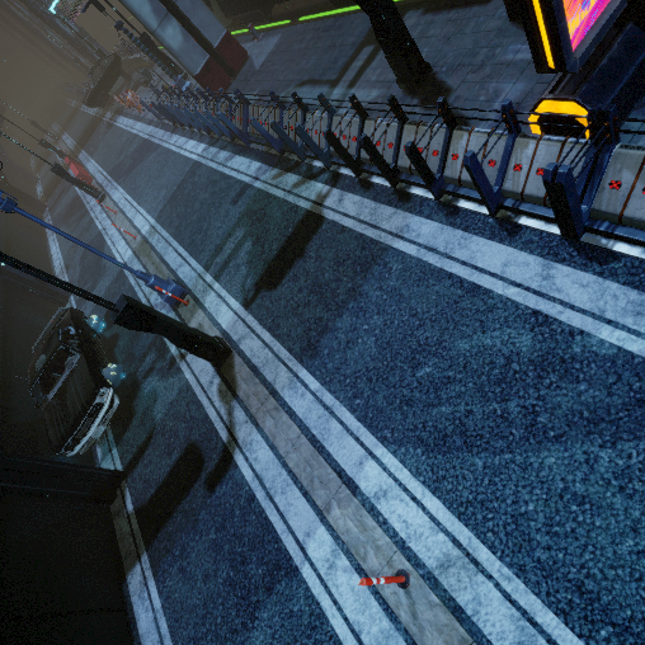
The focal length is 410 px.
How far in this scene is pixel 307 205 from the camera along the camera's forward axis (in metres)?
9.91

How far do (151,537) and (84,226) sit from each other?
1938cm

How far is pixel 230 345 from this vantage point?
9450mm

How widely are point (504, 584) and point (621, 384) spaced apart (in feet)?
8.50

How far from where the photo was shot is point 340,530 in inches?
228

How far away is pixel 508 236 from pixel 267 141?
28.5 ft

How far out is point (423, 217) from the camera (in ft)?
24.2

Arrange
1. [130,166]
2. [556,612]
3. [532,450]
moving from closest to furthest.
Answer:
1. [556,612]
2. [532,450]
3. [130,166]

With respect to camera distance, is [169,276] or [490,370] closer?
[490,370]

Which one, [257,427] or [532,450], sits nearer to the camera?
[532,450]

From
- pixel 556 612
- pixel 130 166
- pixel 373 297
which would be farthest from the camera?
pixel 130 166

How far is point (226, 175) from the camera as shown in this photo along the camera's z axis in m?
13.6

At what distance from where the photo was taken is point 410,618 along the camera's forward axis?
15.5 feet

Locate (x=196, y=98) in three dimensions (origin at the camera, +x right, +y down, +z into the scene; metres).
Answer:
(-4.91, -8.74, 16.48)

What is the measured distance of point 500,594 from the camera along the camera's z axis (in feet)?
14.1

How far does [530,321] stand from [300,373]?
4.08 meters

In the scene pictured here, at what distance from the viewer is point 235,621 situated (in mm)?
6268

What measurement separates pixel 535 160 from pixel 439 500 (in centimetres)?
485

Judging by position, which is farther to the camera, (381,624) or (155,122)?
(155,122)

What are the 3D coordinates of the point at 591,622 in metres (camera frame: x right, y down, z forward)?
(2.62, 2.93, 3.74)

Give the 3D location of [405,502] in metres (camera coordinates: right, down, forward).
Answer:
(1.13, 2.44, 5.38)

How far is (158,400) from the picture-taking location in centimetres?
1047

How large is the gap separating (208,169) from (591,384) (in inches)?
547
